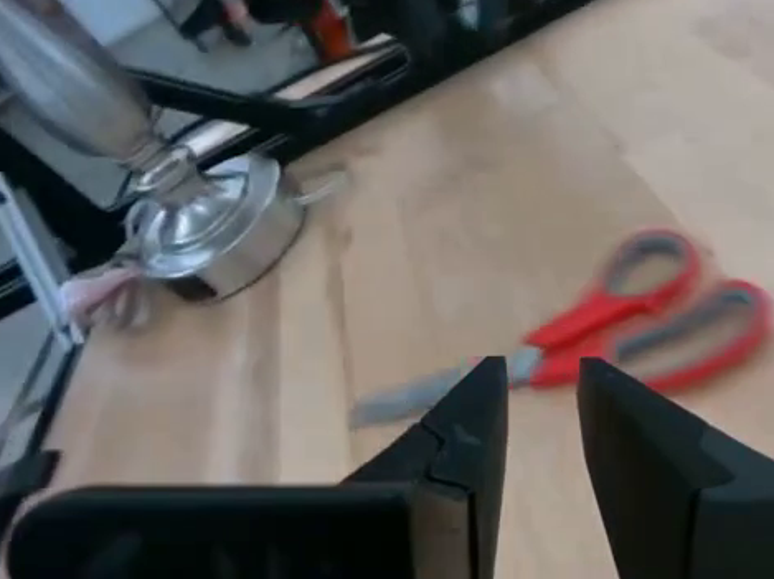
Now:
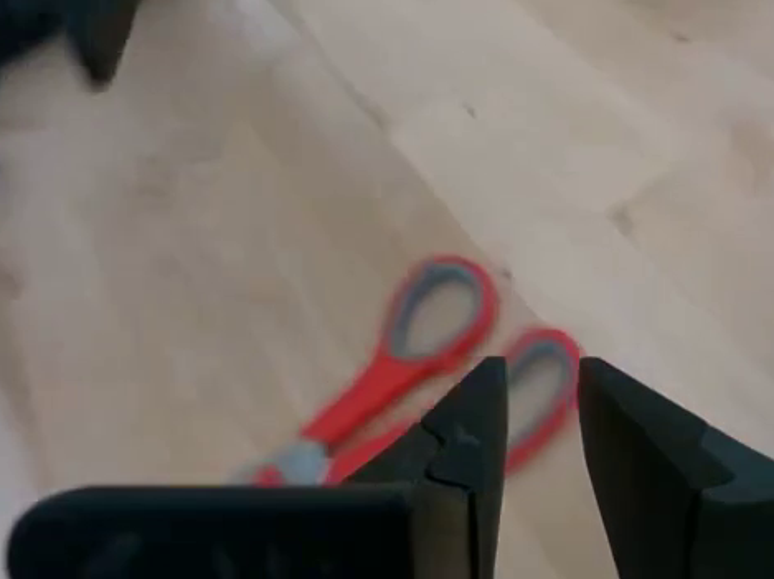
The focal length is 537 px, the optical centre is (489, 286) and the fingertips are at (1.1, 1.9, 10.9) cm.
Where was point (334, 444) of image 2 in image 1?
[550, 350]
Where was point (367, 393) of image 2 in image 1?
[580, 319]
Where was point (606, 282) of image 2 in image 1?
out of view
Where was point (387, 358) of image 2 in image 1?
[599, 295]
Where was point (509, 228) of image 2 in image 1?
[716, 215]
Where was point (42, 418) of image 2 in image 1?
[350, 322]
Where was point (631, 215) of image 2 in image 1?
out of view
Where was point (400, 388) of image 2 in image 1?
[608, 316]
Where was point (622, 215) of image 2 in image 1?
out of view
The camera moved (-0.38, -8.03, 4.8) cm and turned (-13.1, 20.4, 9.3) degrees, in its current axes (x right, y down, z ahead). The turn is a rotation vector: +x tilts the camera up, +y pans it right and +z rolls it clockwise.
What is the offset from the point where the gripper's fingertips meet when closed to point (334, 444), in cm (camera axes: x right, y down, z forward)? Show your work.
Match in image 1: (550, 350)
Lens distortion: small
Corrected for the turn = (550, 350) rotated by (13.1, -20.4, -9.3) degrees = (356, 231)
Parallax in y = 231 - 444 = -213 px
Pixels from centre = 231 - 286 = -55 px
Depth = (focal length * move down - pixels from centre * move ahead) / parallax = (537 * (-8.03) - (-55) * 4.8) / (-213) = (-4312.11 - (-264)) / (-213) = -4048.11 / (-213) = 19.0 cm
Right of the camera = (x - centre x) * depth / focal length = (334 - 489) * 19.0 / 537 = -5.5 cm
Down from the camera = (y - centre y) * depth / focal length = (444 - 286) * 19.0 / 537 = 5.6 cm
From the fingertips = (right, down, depth) - fingertips = (-5.5, 5.6, 19.0) - (1.1, 1.9, 10.9) = (-6.6, 3.7, 8.1) cm
Would the fingertips close on that exact spot? no
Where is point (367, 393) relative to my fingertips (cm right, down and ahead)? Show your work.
Match in image 1: (580, 319)
Lens distortion: small
Corrected for the turn = (580, 319) rotated by (13.1, -20.4, -9.3) degrees = (381, 195)
Parallax in y = 195 - 393 = -198 px
Pixels from centre = 195 - 286 = -91 px
Depth = (focal length * move down - pixels from centre * move ahead) / parallax = (537 * (-8.03) - (-91) * 4.8) / (-198) = (-4312.11 - (-436.8)) / (-198) = -3875.31 / (-198) = 19.6 cm
Right of the camera = (x - centre x) * depth / focal length = (367 - 489) * 19.6 / 537 = -4.5 cm
Down from the camera = (y - centre y) * depth / focal length = (393 - 286) * 19.6 / 537 = 3.9 cm
From the fingertips = (right, down, depth) - fingertips = (-4.5, 3.9, 19.6) - (1.1, 1.9, 10.9) = (-5.6, 2.0, 8.7) cm
Would the fingertips close on that exact spot? no
